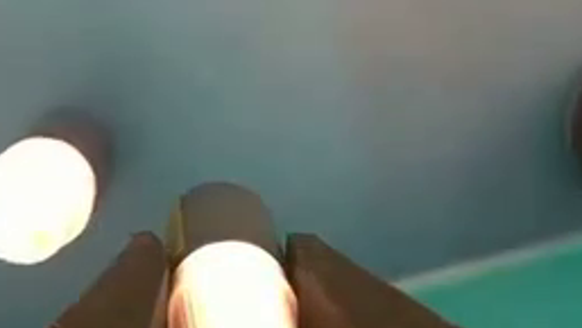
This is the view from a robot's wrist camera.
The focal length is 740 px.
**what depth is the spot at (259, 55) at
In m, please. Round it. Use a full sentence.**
Measured from the camera, the spot at (259, 55) is 0.14 m away.

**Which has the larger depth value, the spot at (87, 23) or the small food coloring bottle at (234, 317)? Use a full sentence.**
Of the spot at (87, 23) and the small food coloring bottle at (234, 317), the one with the larger depth is the spot at (87, 23).

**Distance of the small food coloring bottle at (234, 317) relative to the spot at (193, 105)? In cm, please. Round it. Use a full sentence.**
The spot at (193, 105) and the small food coloring bottle at (234, 317) sit about 7 cm from each other.

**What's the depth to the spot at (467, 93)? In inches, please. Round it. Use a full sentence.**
Seen from the camera, the spot at (467, 93) lies at a depth of 6 in.

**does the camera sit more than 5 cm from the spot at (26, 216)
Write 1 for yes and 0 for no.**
1

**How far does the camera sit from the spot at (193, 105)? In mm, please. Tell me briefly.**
The depth of the spot at (193, 105) is 145 mm.

